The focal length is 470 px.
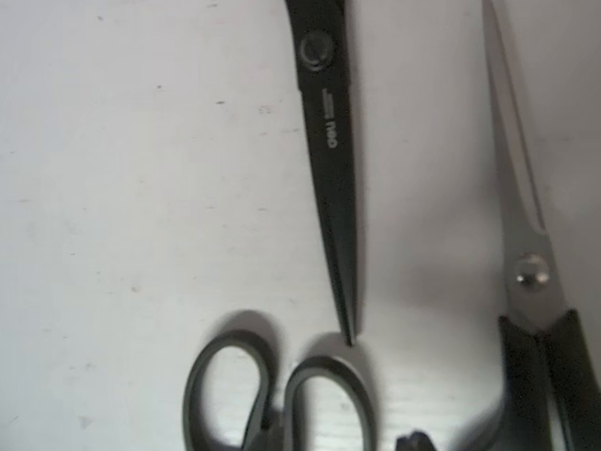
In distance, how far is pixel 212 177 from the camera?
0.142 metres

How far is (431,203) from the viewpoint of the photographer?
120mm

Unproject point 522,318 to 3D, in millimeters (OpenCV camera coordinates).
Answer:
(54, 21, 113)

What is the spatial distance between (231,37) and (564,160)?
95 millimetres

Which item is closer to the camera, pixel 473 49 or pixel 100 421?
pixel 473 49

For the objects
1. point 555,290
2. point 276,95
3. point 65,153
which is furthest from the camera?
point 65,153

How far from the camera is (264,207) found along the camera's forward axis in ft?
0.449

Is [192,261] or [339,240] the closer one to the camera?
[339,240]

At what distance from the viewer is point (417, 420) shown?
0.128 metres

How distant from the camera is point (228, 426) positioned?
0.148m

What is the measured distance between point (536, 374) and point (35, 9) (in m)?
0.182

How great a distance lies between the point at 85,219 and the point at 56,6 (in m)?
0.066

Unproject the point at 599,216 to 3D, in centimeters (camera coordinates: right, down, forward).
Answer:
(7.1, -0.2, 10.7)

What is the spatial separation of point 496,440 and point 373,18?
0.339 feet

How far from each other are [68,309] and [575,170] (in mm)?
158

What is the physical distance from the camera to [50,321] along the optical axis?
6.61 inches

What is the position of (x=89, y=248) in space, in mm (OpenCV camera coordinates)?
(-68, 6, 160)

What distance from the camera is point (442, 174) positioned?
11.9 cm

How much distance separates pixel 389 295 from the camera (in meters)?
0.127

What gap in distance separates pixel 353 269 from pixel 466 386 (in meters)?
0.040

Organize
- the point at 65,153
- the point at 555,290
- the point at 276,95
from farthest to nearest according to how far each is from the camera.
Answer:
the point at 65,153 → the point at 276,95 → the point at 555,290

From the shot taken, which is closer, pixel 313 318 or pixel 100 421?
pixel 313 318

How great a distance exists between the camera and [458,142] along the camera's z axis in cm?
11.6
